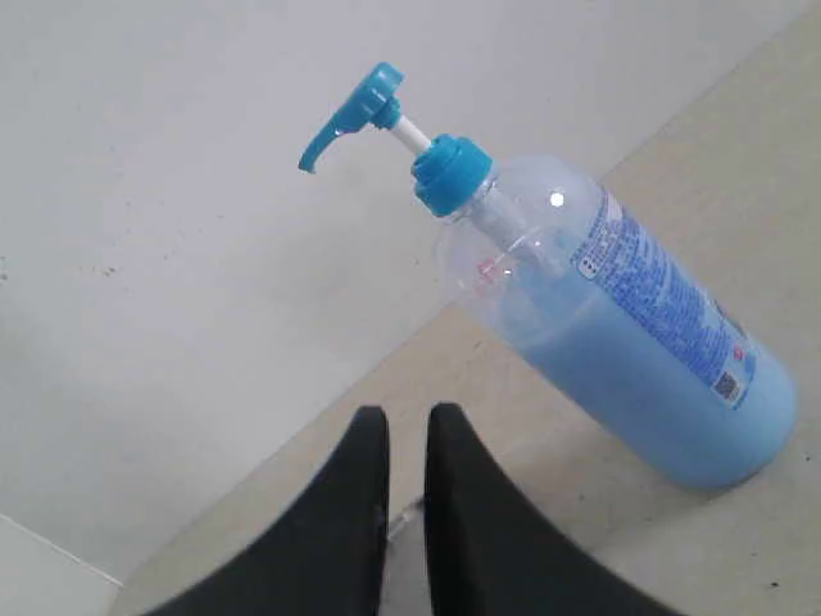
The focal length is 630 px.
The photo places the blue bottle at a depth of 0.26 m.
With the gripper as reference, the blue bottle sits to the right.
